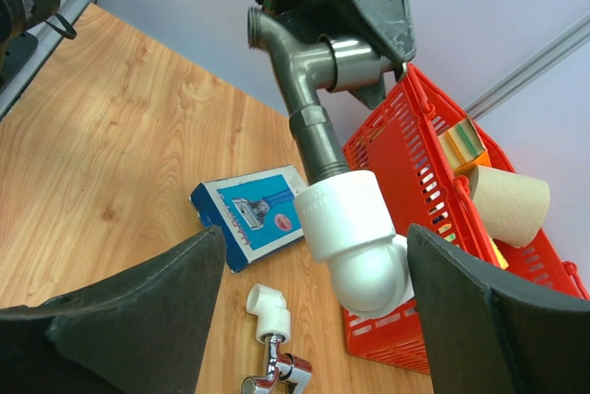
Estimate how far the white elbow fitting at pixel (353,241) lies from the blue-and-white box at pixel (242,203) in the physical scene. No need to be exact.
about 346 mm

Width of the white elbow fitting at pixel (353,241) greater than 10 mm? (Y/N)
Y

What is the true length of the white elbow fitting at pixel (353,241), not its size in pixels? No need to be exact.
about 55 mm

